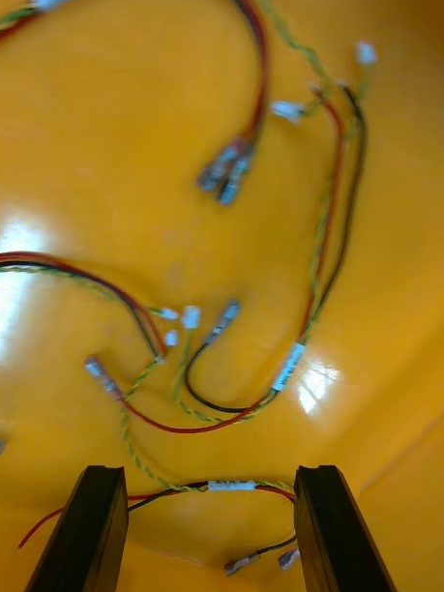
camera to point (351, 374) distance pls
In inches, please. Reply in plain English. Along the camera's viewing axis, point (351, 374) is 7.0 inches out.
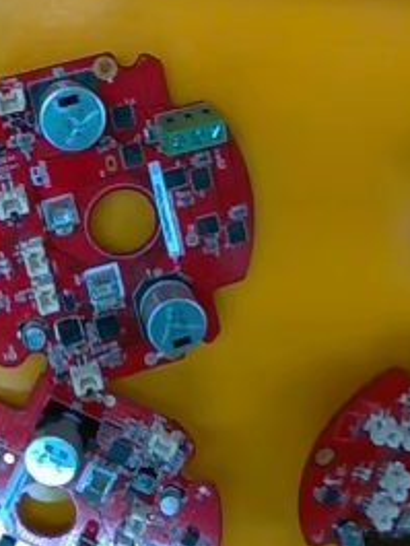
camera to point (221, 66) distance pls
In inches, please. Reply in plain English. Along the camera's viewing axis, point (221, 66) is 8.5 inches out.
